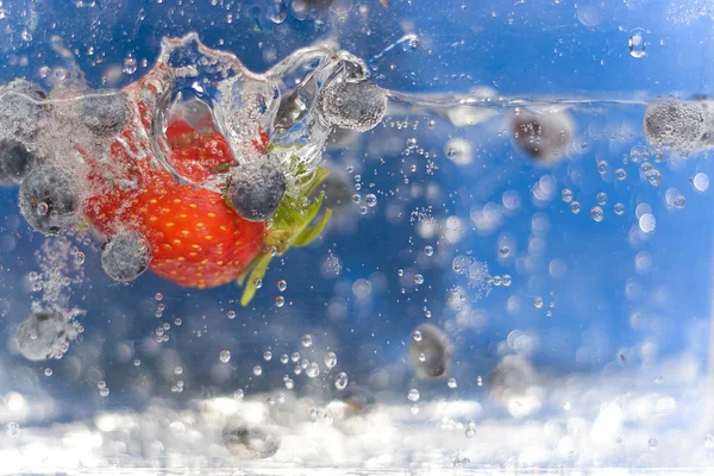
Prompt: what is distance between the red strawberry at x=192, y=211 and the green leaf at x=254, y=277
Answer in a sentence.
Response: It comes to 26 millimeters.

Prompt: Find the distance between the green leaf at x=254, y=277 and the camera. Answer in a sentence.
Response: It's roughly 214 millimeters from the lens.

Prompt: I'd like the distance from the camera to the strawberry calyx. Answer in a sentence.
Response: I'd estimate 210 millimeters.

